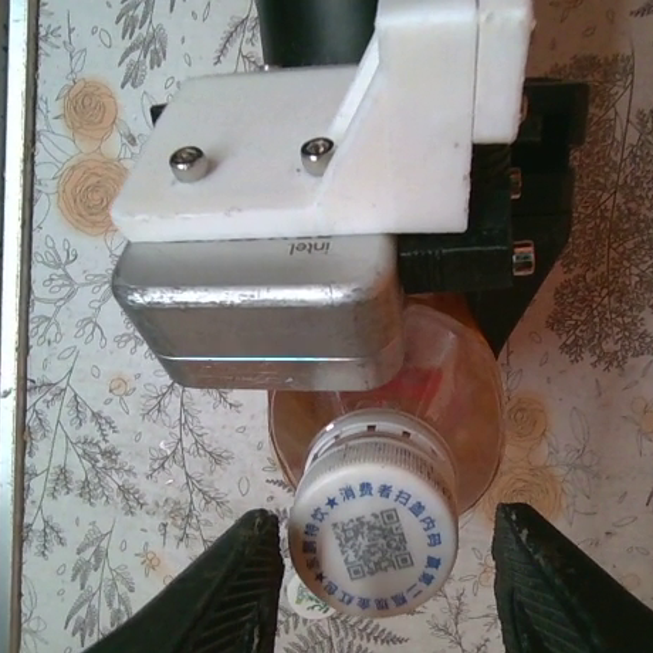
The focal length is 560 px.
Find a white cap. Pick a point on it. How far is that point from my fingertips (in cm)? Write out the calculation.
Where the fingertips would meet: at (387, 531), depth ≈ 9.6 cm
White cap: at (375, 517), depth ≈ 8.9 cm
Forward = object depth - fingertip depth = 8.9 - 9.6 = -0.7 cm
Right of the fingertips ≈ -0.2 cm
Down from the fingertips ≈ -0.4 cm
Straight-line distance = √(forward² + right² + down²) = √((-0.7)² + (-0.2)² + (-0.4)²) = 0.8 cm
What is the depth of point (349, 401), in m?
0.117
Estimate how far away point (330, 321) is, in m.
0.081
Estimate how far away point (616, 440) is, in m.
0.287
